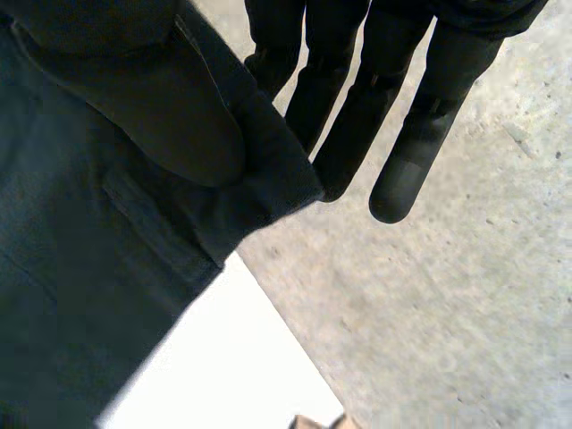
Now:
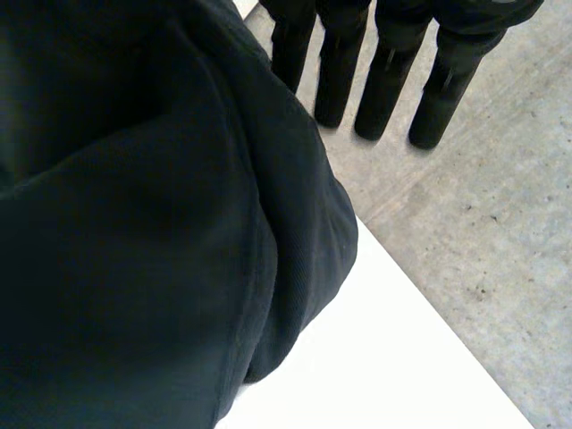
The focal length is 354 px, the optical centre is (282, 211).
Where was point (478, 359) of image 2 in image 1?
[270, 299]
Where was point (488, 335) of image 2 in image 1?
[277, 282]
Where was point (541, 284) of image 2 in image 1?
[310, 248]
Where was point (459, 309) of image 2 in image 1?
[260, 264]
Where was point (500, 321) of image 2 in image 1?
[285, 273]
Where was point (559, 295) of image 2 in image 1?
[320, 255]
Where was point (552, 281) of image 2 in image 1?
[317, 245]
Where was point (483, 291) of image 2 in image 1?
[276, 252]
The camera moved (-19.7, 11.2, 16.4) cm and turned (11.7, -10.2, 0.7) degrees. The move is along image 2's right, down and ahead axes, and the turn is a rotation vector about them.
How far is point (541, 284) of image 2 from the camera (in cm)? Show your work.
Same point in image 1: (310, 248)
Lens distortion: small
Without the rotation = (310, 248) rotated by (-11.7, 10.2, -0.7) degrees = (379, 326)
Shift in x = 379 - 541 = -162 px
Pixels from centre = 379 - 282 = 97 px
Depth = (focal length × move right - pixels from centre × move ahead) / shift = (354 × (-19.7) - 97 × 16.4) / (-162) = (-6973.8 - 1590.8) / (-162) = -8564.6 / (-162) = 52.9 cm
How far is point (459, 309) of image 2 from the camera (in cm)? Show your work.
Same point in image 1: (260, 264)
Lens distortion: small
Without the rotation = (260, 264) rotated by (-11.7, 10.2, -0.7) degrees = (325, 342)
Shift in x = 325 - 459 = -134 px
Pixels from centre = 325 - 282 = 43 px
Depth = (focal length × move right - pixels from centre × move ahead) / shift = (354 × (-19.7) - 43 × 16.4) / (-134) = (-6973.8 - 705.2) / (-134) = -7679 / (-134) = 57.3 cm
